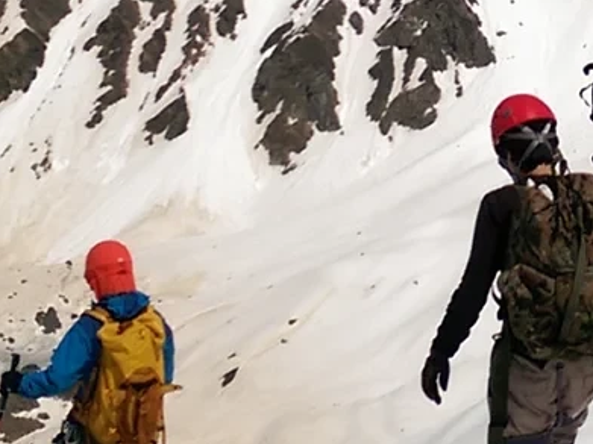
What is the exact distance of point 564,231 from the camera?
6.60 meters

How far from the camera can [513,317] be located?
6.64 metres

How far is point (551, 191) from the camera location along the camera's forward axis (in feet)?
21.9

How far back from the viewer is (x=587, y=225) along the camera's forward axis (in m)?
6.63
